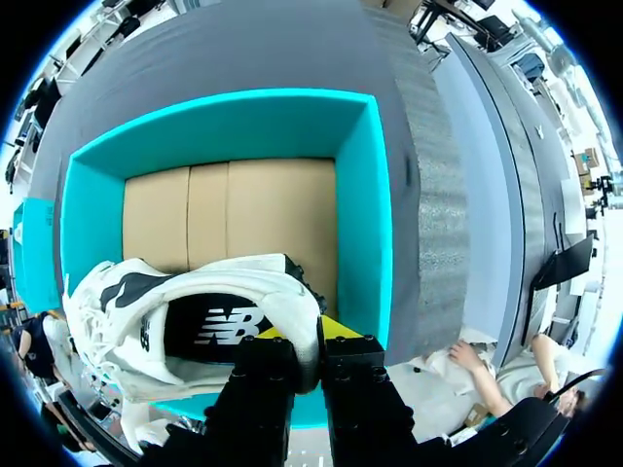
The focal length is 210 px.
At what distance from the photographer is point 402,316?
281mm

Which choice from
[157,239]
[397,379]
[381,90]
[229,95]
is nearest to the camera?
[229,95]

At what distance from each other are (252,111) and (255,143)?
6.6 cm

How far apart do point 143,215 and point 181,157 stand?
4.68 inches

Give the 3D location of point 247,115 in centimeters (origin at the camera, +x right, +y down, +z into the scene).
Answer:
(-5.5, -10.9, 15.2)

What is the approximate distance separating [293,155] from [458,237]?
12.16 inches

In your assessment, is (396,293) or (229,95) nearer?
(229,95)

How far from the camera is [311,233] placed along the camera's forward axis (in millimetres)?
265

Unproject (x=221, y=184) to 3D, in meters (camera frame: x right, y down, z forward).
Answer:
(-0.120, -0.073, 0.255)

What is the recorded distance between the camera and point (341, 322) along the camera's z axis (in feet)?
0.819

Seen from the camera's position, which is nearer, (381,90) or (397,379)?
(381,90)

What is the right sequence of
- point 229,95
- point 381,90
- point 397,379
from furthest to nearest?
point 397,379 > point 381,90 > point 229,95

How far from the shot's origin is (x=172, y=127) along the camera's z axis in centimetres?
14.5

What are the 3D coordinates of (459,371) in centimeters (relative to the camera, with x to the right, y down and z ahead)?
(58.9, 52.2, 51.5)

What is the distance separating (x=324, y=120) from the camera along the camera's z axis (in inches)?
6.65

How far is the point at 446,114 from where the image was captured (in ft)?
0.989

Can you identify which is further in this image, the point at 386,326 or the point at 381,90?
the point at 381,90

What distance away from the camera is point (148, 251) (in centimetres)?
24.3

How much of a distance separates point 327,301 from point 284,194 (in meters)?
0.152

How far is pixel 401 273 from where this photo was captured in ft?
0.921

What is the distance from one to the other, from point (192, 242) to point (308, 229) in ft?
0.530

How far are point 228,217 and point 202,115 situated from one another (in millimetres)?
142

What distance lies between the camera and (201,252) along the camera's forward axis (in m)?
0.252
